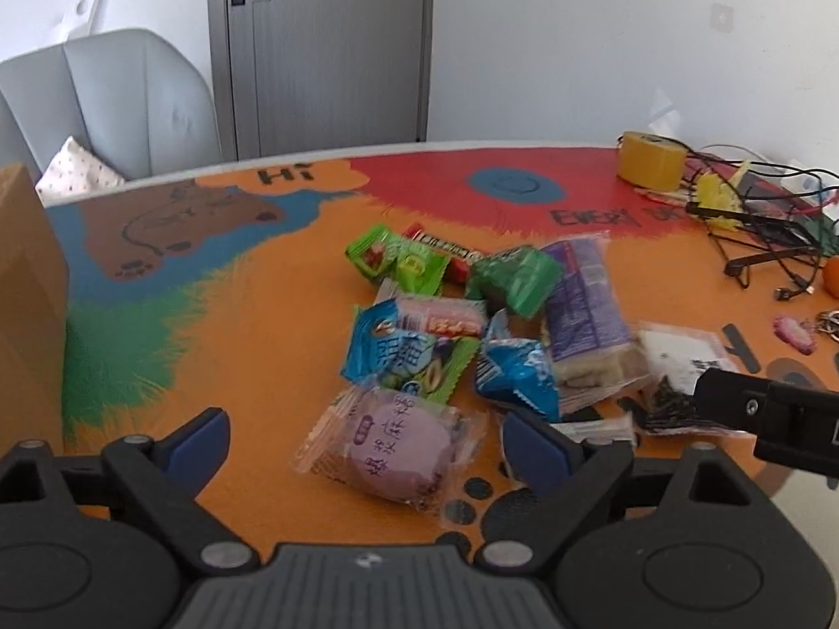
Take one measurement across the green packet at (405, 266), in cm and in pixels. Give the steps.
Actual size ≈ 5.6 cm
Edge pixels: (354, 241), (441, 283)
Size in pixels = sqrt((441 - 354)^2 + (283 - 241)^2) = 97 px
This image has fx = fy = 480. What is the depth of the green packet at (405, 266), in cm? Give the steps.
Distance = focal length * actual size / size in pixels = 480 * 5.6 / 97 = 27.7 cm
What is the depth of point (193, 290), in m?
0.285
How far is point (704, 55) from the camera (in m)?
0.642
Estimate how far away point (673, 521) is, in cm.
5.9
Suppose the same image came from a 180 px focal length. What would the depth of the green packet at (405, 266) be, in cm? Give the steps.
Distance = focal length * actual size / size in pixels = 180 * 5.6 / 97 = 10.4 cm
